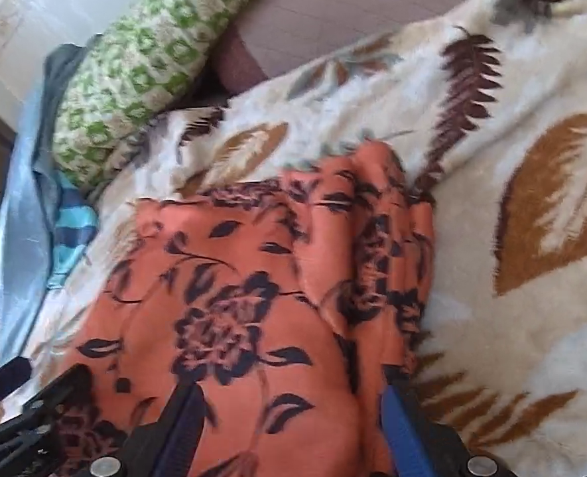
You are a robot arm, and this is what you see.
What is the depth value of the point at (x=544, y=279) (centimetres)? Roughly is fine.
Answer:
roughly 19 cm
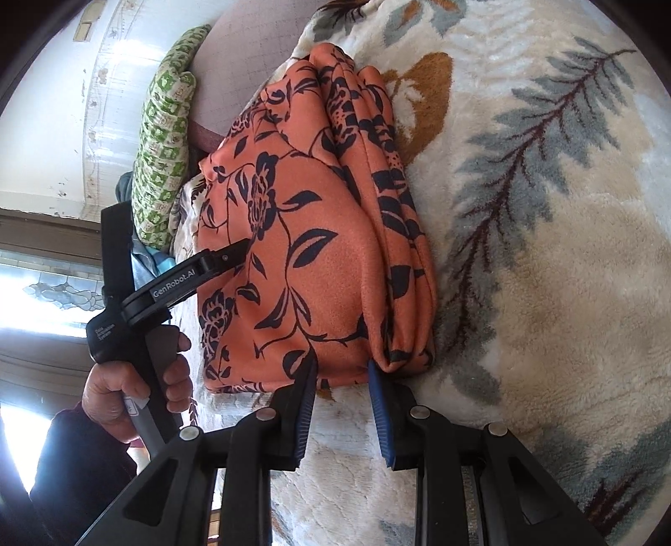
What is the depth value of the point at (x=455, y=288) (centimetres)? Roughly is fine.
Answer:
roughly 10 cm
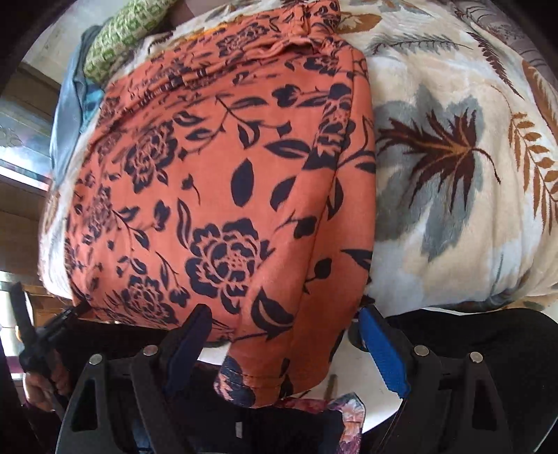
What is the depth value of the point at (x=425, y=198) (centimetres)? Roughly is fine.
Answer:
roughly 11 cm
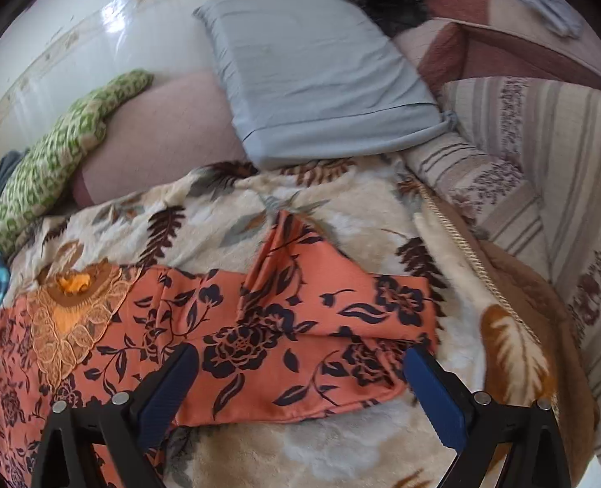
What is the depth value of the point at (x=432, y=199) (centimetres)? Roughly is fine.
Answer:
roughly 35 cm
